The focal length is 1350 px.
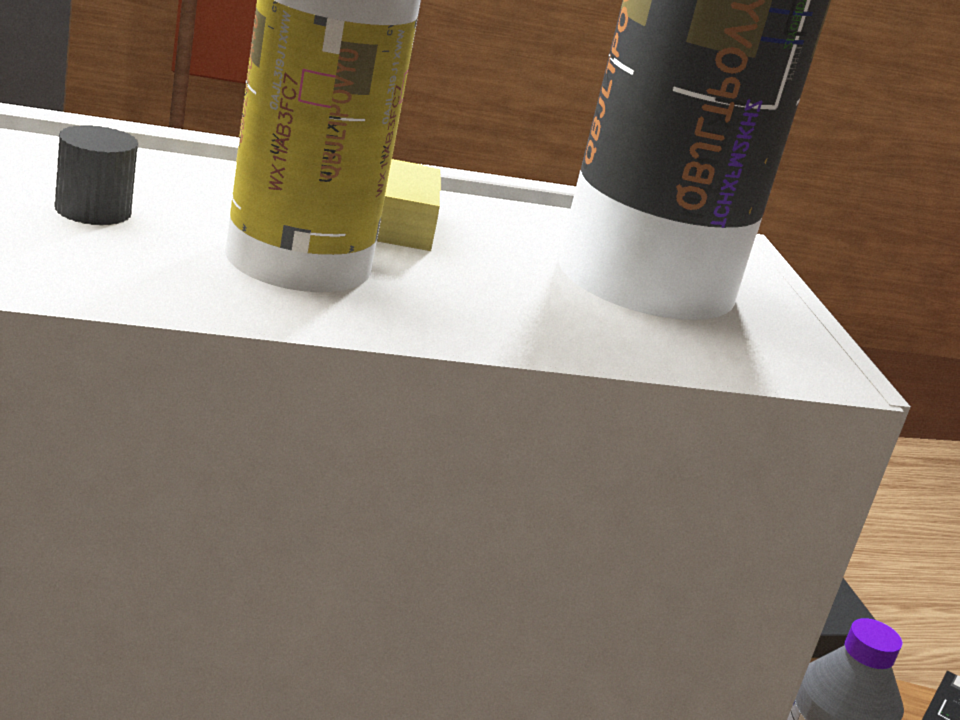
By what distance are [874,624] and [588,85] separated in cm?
265.0

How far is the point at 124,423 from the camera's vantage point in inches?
17.96

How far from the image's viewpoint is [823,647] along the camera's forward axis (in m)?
1.00

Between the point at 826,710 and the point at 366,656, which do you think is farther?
the point at 826,710

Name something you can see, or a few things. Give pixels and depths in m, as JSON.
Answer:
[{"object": "cap", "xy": [95, 174], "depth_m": 0.494}]

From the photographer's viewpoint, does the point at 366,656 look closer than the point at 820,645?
Yes

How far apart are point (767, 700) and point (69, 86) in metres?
2.90

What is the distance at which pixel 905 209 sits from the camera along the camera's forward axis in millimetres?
3602

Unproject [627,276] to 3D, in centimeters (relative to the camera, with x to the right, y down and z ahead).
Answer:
(5.8, -3.3, 53.1)

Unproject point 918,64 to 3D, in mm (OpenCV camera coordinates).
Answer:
(1106, -745, 3413)

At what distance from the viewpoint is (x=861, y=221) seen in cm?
360.1

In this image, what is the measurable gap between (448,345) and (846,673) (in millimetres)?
431

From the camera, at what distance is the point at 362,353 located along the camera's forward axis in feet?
1.50

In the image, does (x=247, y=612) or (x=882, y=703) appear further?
(x=882, y=703)

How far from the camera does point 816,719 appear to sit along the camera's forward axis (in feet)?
2.61

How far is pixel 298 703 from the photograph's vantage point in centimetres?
52.5

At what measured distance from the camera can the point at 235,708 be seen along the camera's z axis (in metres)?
0.52

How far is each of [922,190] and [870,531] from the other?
260.0cm
